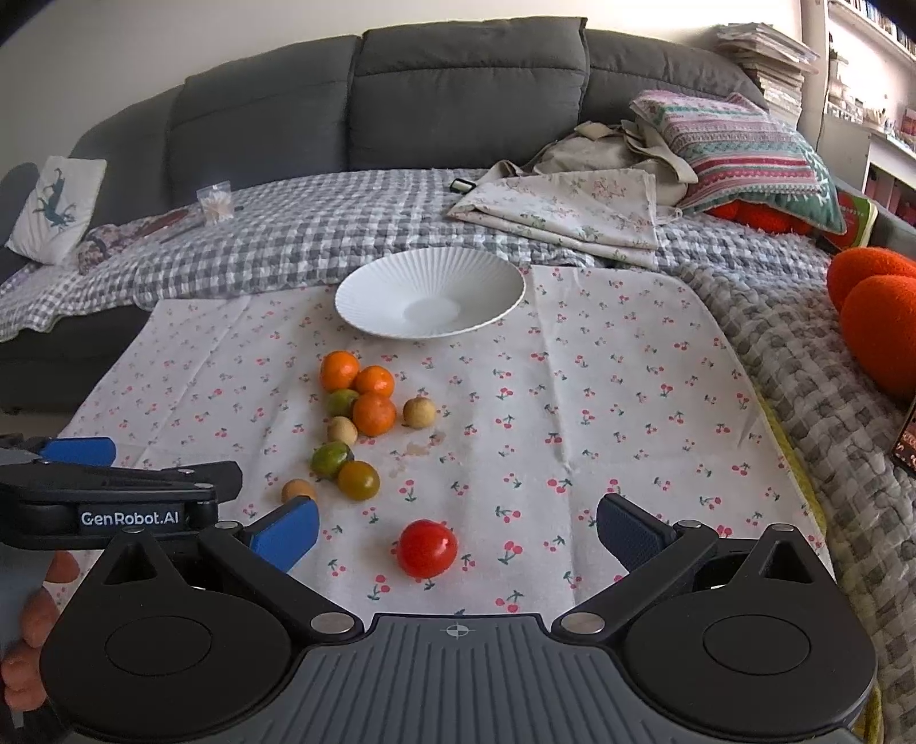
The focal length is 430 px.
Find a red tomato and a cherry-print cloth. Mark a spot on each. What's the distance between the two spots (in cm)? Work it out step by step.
Red tomato: pixel (427, 548), depth ≈ 25.1 cm
Cherry-print cloth: pixel (600, 401), depth ≈ 37.5 cm
Difference across the image ≈ 17.2 cm
Depth difference = 37.5 - 25.1 = 12.4 cm
Distance = √(difference across the image² + depth difference²) = √(17.2² + 12.4²) = 21.2 cm
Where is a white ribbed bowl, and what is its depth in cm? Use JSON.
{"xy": [429, 292], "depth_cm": 52.5}
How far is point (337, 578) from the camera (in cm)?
25.8
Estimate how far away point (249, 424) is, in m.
0.377
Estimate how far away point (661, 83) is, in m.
0.778
